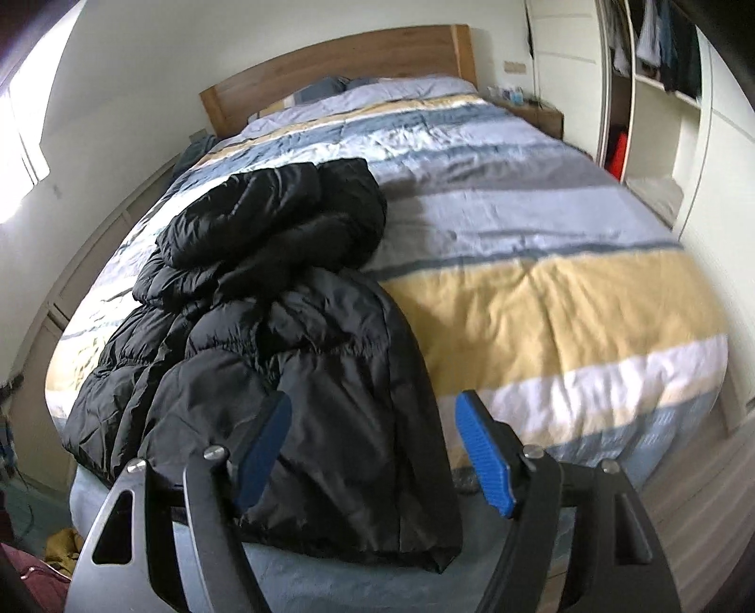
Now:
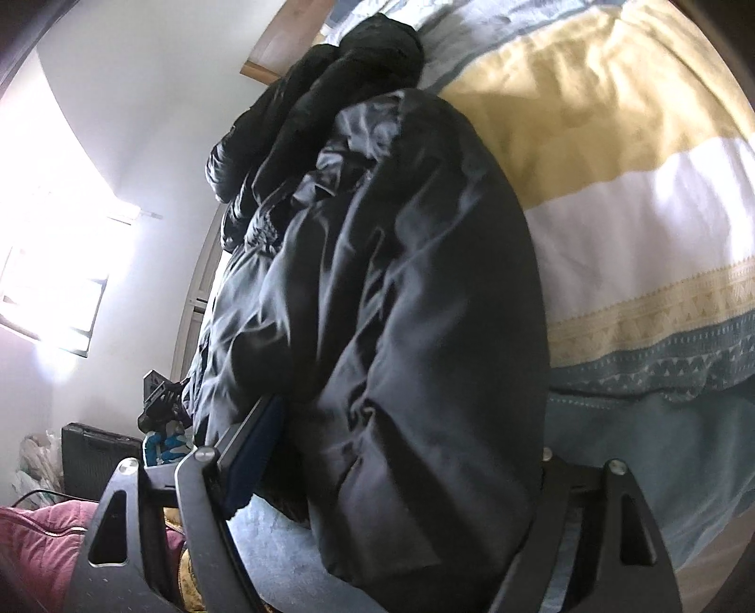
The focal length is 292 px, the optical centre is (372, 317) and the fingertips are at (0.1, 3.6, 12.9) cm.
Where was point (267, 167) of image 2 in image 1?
[241, 275]
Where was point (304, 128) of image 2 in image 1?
[286, 261]
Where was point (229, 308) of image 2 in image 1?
[210, 399]
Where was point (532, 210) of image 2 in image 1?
[438, 399]
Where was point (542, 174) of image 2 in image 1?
[440, 378]
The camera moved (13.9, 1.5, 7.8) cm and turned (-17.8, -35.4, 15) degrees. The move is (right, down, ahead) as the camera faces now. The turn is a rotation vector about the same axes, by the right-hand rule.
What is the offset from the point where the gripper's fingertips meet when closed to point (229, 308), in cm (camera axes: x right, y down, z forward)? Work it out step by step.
Same point in image 1: (210, 399)
Lens distortion: significant, but it mostly cancels in the depth
Corrected for the turn = (210, 399) rotated by (17.8, 35.4, -15) degrees = (418, 312)
Parallax in x = 418 − 229 = 189 px
Pixels from centre = 418 − 372 = 46 px
Depth = (focal length × move right − pixels from centre × move ahead) / parallax = (292 × 13.9 − 46 × 7.8) / 189 = (4058.8 − 358.8) / 189 = 3700 / 189 = 19.6 cm
Right of the camera ≈ -10.6 cm
Down from the camera ≈ -0.7 cm
From the fingertips = (right, down, depth) − fingertips = (-10.6, -0.7, 19.6) − (0.1, 3.6, 12.9) = (-10.7, -4.3, 6.7) cm
Between the fingers? no
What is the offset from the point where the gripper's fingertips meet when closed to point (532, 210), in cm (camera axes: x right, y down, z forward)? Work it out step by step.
Same point in image 1: (438, 399)
Lens distortion: too large to triangulate
Estimated depth ≈ 11.2 cm
Right of the camera ≈ 7.3 cm
Down from the camera ≈ -4.9 cm
From the fingertips = (right, down, depth) − fingertips = (7.3, -4.9, 11.2) − (0.1, 3.6, 12.9) = (7.2, -8.5, -1.7) cm
Between the fingers? no
